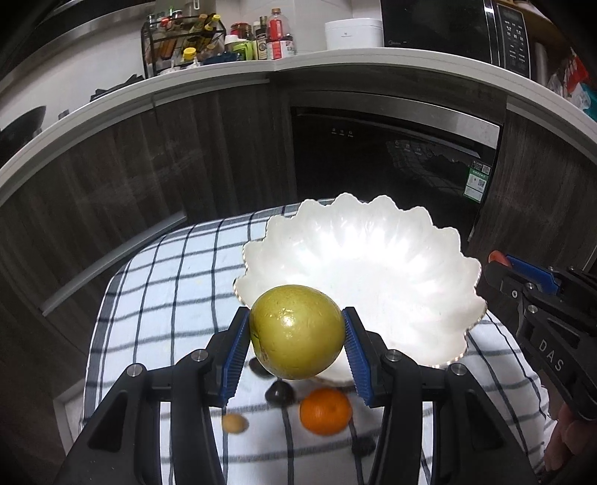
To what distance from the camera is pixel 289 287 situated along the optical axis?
105 mm

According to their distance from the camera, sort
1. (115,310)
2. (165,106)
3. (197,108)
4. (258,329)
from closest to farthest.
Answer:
(258,329) → (115,310) → (165,106) → (197,108)

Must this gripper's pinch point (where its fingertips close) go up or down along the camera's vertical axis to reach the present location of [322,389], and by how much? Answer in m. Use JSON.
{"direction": "down", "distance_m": 0.084}

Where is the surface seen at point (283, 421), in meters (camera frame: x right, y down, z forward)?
(-0.011, 0.160, 0.177)

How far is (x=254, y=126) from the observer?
624 mm

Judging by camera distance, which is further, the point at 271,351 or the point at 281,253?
the point at 281,253

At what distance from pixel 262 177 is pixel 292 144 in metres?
0.151

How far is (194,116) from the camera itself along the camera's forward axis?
483mm

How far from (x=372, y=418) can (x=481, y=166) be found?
470mm

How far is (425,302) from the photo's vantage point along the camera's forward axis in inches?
9.88

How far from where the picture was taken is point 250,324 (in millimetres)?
99

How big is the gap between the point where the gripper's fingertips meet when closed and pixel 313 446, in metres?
0.144

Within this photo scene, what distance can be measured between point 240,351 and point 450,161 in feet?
1.671

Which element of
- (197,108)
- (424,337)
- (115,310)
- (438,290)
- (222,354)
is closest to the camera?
(222,354)

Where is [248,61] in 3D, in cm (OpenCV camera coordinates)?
(-12.9, -53.7, 46.4)

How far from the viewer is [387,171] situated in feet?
1.682

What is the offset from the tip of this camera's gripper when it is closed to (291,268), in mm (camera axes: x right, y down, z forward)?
(-4, -14, 182)

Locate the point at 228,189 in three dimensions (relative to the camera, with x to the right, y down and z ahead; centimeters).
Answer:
(-20.8, -20.0, 67.6)

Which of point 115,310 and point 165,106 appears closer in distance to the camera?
point 115,310

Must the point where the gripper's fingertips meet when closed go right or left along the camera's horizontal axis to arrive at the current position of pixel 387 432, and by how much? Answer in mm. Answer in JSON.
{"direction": "right", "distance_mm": 23}

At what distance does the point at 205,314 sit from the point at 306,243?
17.5 cm

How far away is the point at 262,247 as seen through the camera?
0.291 meters

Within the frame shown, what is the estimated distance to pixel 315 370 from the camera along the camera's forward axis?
0.294 ft

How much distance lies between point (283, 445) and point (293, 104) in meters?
0.783

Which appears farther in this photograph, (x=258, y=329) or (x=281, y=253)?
(x=281, y=253)

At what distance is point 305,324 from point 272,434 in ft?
0.536

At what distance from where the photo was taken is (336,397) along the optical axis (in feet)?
0.539
